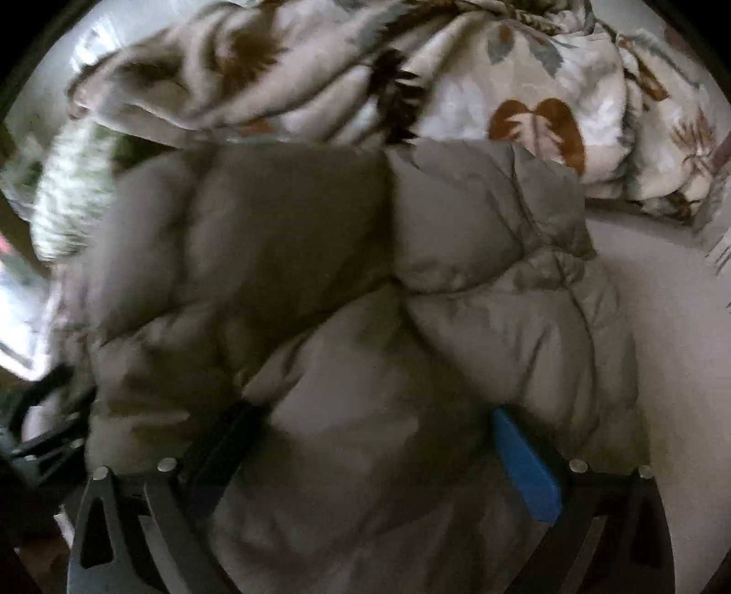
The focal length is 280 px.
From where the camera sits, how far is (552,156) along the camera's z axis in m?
0.213

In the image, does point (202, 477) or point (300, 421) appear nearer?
point (202, 477)

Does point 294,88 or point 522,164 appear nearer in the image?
point 522,164

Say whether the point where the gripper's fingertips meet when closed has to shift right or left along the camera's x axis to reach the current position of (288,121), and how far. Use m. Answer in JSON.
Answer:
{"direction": "left", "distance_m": 0.083}

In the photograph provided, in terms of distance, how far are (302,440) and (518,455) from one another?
0.260 ft

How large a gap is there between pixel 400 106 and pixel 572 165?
0.632 ft

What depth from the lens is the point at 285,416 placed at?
0.331ft

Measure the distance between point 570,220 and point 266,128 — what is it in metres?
0.285

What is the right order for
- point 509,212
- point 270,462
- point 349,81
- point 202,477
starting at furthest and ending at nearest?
point 349,81, point 509,212, point 270,462, point 202,477

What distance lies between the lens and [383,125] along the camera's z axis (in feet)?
0.774

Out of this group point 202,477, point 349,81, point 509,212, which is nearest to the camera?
point 202,477

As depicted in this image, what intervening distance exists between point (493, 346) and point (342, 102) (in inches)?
10.14

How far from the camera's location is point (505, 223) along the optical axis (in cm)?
13.2

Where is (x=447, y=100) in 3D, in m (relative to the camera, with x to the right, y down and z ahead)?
(0.077, -0.222, 0.210)

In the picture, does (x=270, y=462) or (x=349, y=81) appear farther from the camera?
(x=349, y=81)

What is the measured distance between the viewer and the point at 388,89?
20.5cm

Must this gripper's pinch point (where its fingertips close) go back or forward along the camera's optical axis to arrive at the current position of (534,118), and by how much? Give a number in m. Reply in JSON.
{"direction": "forward", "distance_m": 0.066}

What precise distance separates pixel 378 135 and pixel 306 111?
7.8 cm

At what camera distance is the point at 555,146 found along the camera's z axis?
0.671 feet

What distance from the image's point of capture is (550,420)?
0.317ft

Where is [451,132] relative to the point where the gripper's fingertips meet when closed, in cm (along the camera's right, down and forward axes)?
(8.2, -23.1, 10.5)

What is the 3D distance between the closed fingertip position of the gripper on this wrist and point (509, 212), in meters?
0.122

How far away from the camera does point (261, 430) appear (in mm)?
101

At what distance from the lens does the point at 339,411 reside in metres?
0.095

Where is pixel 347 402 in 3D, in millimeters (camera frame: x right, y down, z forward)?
(-8, 29, 96)

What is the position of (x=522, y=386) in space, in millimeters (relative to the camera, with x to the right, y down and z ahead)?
(65, 28, 106)

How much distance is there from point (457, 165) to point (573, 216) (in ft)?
0.265
